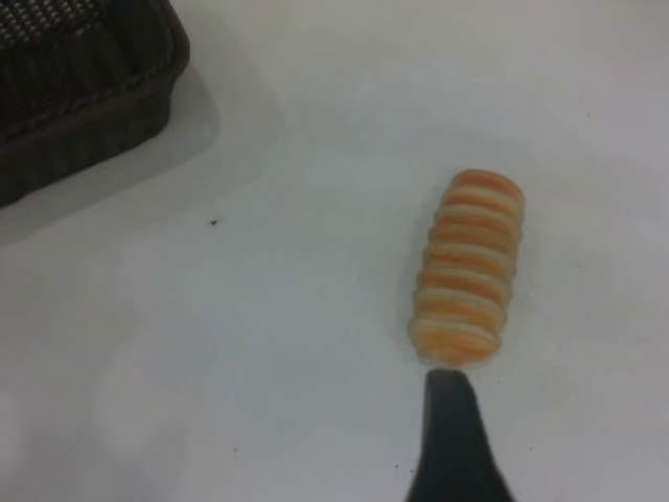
sensor-to-bread distance (cm) ... 42.8
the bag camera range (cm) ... Not visible
the surface at (167, 259) depth estimate (cm) ... 48.7
distance the surface at (617, 318) to the surface at (118, 323) (cm) ... 35.5
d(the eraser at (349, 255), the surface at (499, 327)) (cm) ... Not visible
